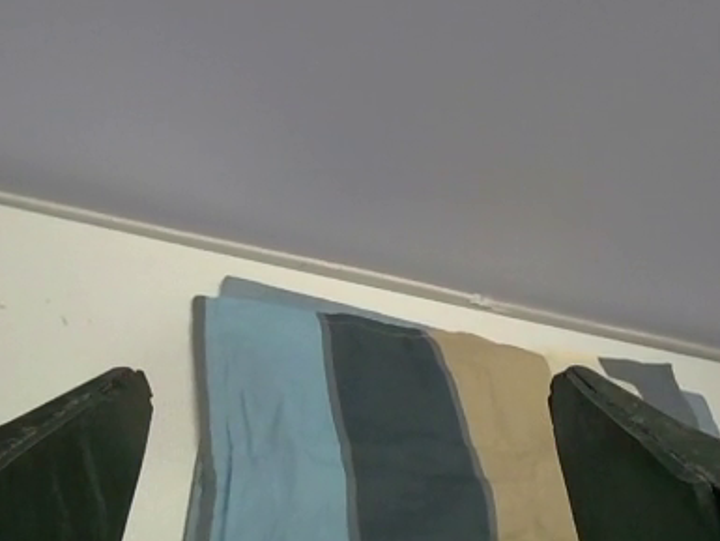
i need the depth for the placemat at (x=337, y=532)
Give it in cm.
51.4 cm
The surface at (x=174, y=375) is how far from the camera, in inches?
23.5 in
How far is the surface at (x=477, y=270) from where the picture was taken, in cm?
82.4 cm
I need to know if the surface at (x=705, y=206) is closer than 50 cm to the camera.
no
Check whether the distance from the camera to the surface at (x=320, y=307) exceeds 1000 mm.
no
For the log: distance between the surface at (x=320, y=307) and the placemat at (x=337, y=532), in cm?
25.7 cm
